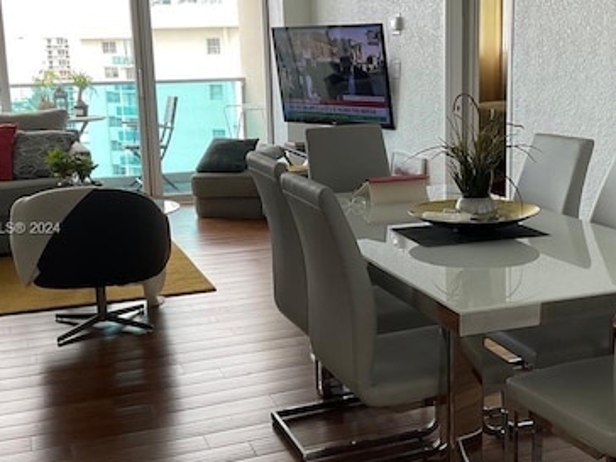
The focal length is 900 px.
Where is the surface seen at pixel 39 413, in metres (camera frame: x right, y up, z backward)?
(-1.02, -0.70, -3.58)

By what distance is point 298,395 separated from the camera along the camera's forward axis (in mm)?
3633

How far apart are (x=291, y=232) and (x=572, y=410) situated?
116cm

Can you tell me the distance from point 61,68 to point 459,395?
6.44 metres

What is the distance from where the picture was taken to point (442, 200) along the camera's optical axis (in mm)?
3435

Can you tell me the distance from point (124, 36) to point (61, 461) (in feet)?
18.5

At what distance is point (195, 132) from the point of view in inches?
351

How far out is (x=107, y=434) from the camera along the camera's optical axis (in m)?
3.37

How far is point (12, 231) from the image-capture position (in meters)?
4.40

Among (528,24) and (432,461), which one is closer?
(432,461)

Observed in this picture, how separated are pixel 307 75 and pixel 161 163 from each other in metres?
1.84

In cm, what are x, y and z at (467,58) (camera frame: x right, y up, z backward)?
(103, 112, -579)

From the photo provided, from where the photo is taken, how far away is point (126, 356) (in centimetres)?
421

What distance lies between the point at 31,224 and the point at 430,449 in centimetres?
225

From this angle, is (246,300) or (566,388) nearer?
(566,388)

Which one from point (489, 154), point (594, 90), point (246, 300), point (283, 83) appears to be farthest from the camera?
point (283, 83)

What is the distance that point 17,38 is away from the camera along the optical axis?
7.95 metres

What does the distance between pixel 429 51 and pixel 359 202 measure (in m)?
2.64

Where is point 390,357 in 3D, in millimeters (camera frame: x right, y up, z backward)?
(242, -374, -2655)

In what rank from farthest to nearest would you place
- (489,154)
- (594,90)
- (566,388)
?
(594,90), (489,154), (566,388)

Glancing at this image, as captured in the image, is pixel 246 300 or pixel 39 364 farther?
pixel 246 300

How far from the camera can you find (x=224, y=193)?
24.7 feet

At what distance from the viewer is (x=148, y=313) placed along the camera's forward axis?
484cm
